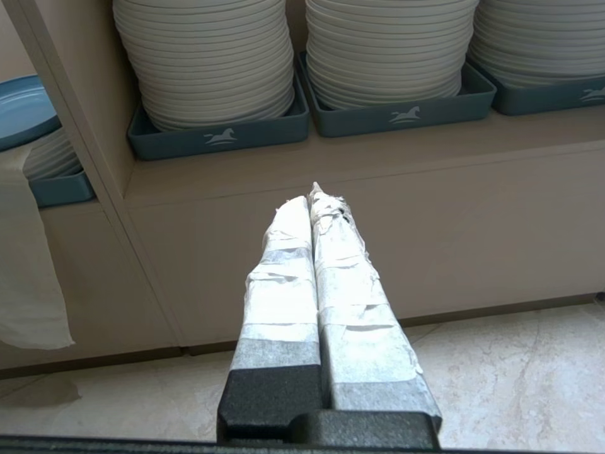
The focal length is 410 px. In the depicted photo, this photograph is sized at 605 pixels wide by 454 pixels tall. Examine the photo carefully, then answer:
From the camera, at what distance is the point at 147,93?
555 mm

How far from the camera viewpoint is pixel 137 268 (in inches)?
23.64

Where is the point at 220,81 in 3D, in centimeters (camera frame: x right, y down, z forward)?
(-10.8, -19.0, 52.3)

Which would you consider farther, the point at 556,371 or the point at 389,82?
the point at 556,371

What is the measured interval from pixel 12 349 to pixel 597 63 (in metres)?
1.04

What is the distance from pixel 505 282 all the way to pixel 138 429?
698mm

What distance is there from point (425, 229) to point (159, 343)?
51.6 cm

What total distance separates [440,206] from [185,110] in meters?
0.38

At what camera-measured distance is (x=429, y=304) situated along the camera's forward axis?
0.75 meters

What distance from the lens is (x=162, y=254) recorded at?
23.06 inches

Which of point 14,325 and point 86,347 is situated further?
point 86,347

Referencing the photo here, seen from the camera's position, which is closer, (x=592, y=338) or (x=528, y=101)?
(x=528, y=101)

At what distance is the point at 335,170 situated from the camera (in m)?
0.54

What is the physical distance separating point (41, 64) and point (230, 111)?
0.23 meters

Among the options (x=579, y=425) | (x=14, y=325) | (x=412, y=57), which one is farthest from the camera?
(x=579, y=425)

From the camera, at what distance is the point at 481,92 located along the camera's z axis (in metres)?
0.57

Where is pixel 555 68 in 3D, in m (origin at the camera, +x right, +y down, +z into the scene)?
(0.348, -0.219, 0.578)

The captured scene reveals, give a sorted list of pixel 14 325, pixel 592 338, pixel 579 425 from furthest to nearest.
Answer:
pixel 592 338, pixel 579 425, pixel 14 325

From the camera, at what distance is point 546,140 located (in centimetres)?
55.1

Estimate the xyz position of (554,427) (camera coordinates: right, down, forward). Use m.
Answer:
(0.409, 0.325, 0.677)

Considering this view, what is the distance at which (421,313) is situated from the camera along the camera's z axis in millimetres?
766

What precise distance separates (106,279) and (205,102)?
0.31 m

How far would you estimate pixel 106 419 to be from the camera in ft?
2.34
